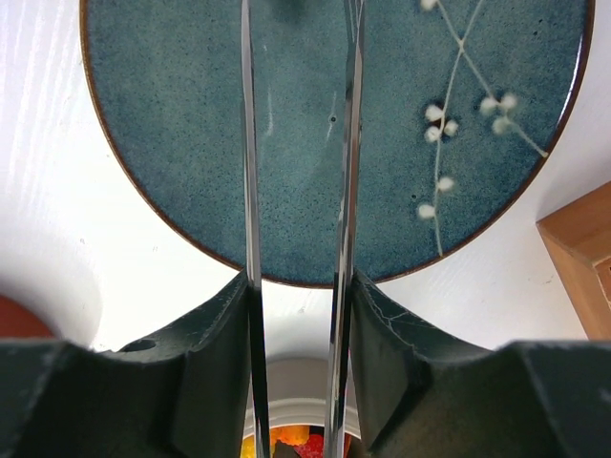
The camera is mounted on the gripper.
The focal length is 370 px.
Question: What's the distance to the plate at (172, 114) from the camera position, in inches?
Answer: 6.9 in

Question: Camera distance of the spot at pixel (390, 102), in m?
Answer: 0.181 m

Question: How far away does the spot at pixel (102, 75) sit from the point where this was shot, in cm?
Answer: 15.8 cm

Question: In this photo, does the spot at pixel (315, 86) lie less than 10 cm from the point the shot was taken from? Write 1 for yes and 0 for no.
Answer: 0

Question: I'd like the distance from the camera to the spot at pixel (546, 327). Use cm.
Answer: 25.4 cm

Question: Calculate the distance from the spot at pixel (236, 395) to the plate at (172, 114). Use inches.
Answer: 5.3 in

